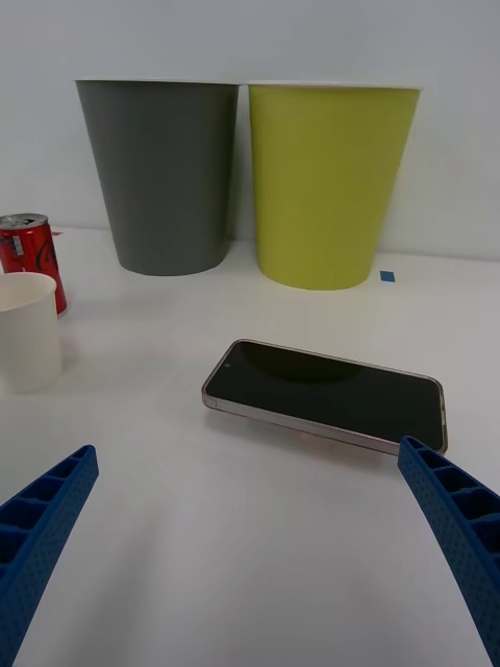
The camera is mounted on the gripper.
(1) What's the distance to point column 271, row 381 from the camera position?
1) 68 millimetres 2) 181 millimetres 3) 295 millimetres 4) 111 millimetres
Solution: 3
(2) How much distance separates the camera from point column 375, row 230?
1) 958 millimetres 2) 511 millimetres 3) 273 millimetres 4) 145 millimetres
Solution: 2
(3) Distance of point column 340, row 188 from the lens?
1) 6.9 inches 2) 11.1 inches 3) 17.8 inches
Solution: 3
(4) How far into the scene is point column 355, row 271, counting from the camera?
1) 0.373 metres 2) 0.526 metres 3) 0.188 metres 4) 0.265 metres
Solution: 2
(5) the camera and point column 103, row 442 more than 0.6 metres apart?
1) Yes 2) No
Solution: 2
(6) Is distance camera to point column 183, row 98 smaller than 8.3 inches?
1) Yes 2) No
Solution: 2
